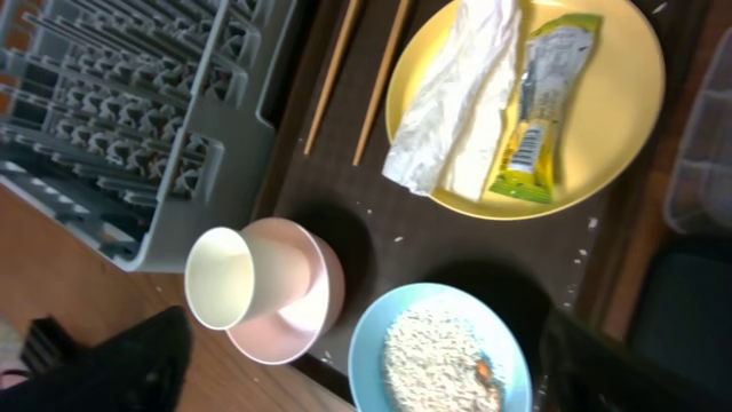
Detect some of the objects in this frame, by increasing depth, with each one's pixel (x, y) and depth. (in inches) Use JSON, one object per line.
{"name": "clear plastic container", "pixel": [699, 197], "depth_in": 8.8}
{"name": "yellow plate", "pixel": [614, 109], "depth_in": 9.6}
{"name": "yellow snack packet", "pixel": [557, 52], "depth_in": 10.0}
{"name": "blue bowl", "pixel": [508, 363], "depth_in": 10.0}
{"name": "white napkin", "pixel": [458, 107], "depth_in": 10.8}
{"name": "wooden chopstick", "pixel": [399, 23], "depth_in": 12.8}
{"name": "pink bowl", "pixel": [279, 338], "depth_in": 12.9}
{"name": "white cup", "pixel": [232, 277], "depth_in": 12.9}
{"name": "wooden chopstick", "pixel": [347, 29], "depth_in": 14.0}
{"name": "gray dish rack", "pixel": [138, 127], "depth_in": 18.8}

